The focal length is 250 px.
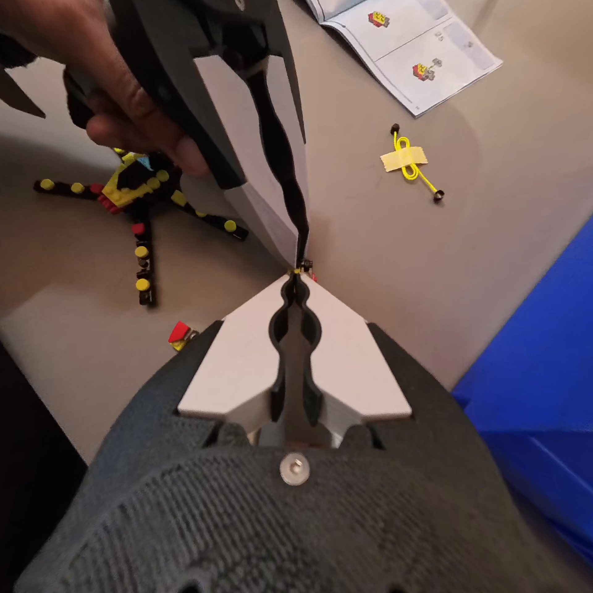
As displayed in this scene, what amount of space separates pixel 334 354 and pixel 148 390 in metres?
0.055

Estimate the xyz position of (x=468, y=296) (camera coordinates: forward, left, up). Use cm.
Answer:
(16.9, -11.7, 0.0)

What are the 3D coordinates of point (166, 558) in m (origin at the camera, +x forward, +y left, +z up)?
(0.039, 0.021, -0.041)

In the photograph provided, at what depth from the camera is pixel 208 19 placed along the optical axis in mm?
86

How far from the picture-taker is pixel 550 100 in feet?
0.688

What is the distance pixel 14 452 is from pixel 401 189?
0.296 m

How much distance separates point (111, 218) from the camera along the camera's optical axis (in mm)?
184

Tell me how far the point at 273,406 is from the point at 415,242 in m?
0.159

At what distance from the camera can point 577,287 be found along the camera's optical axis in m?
0.131

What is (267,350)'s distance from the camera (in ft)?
0.269

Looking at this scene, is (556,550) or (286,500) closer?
(286,500)

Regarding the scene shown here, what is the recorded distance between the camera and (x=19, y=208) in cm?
18.6

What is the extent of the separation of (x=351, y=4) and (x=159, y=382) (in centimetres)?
35.5

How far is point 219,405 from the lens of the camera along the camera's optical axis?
65 mm

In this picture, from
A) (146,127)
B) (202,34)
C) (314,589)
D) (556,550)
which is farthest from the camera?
(556,550)

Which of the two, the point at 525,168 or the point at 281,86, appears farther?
the point at 525,168

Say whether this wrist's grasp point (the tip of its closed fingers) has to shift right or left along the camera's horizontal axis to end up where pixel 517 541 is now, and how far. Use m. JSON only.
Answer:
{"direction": "right", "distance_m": 0.039}

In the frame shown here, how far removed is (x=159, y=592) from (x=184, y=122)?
0.117 m

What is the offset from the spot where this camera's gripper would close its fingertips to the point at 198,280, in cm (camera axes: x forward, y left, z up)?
(2.0, 6.8, -0.3)

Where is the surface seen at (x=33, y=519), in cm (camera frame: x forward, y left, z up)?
(13.5, 14.3, -12.1)

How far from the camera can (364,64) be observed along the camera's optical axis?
0.712 feet

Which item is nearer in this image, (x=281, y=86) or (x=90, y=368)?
(x=281, y=86)

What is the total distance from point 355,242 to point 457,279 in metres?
0.074

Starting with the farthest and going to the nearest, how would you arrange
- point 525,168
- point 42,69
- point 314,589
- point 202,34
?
point 42,69 → point 525,168 → point 202,34 → point 314,589

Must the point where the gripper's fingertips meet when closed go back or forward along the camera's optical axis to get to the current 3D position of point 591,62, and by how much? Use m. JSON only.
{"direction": "forward", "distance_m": 0.067}

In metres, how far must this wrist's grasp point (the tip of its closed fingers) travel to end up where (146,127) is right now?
0.098

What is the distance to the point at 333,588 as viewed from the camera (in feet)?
0.120
